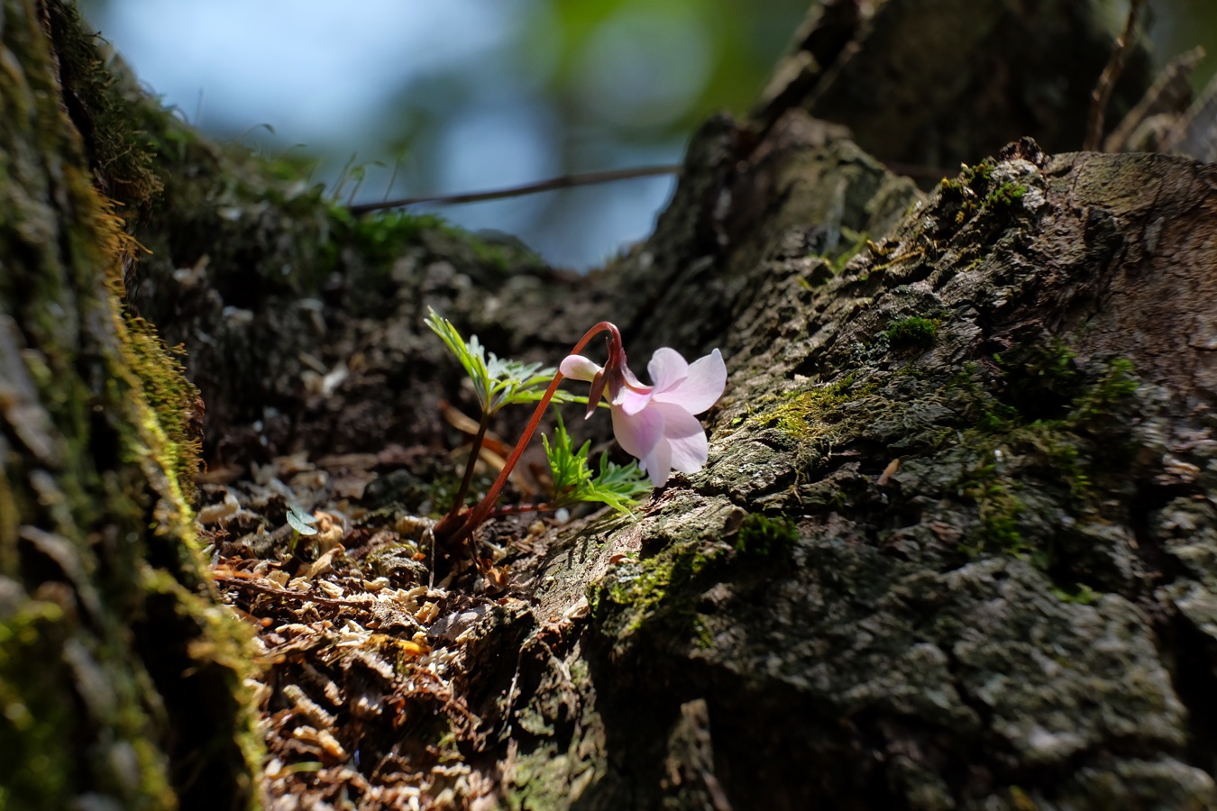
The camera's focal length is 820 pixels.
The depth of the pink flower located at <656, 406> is 9.6 centimeters.
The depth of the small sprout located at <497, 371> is 11.8 centimeters.
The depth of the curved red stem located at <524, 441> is 10.8 centimeters.
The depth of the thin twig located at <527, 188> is 20.3 centimeters.
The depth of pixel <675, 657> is 8.0 centimeters.
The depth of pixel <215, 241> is 14.7 centimeters.
